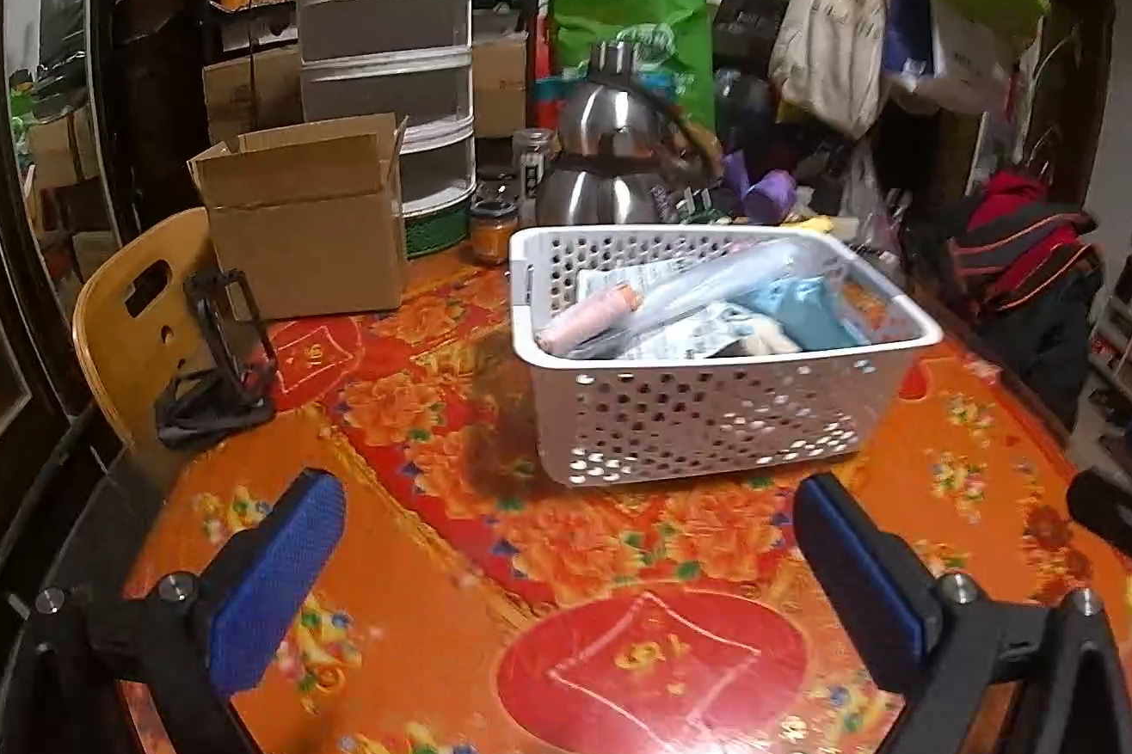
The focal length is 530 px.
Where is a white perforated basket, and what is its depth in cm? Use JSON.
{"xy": [613, 421], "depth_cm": 31.4}
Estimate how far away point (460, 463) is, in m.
0.386
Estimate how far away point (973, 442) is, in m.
0.391
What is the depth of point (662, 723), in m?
0.218
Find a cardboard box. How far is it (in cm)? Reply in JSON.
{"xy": [303, 204], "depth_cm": 48.4}
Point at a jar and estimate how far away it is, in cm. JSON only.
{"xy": [494, 219], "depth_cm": 64.4}
